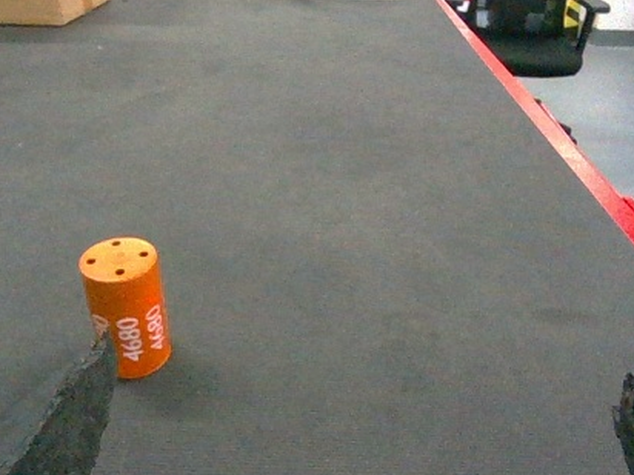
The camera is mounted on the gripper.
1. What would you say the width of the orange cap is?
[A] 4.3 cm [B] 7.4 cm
A
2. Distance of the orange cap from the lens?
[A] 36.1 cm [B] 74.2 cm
A
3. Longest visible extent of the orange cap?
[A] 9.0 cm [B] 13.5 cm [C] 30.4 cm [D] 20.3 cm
A
